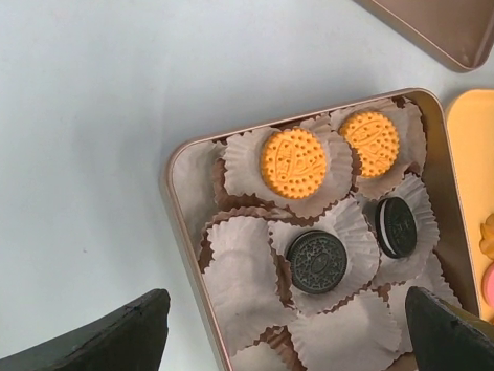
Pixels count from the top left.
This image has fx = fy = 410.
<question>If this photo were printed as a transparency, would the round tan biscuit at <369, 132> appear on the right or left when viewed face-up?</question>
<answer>Right.</answer>
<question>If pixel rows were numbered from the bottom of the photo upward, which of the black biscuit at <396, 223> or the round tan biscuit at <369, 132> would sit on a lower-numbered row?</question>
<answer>The black biscuit.</answer>
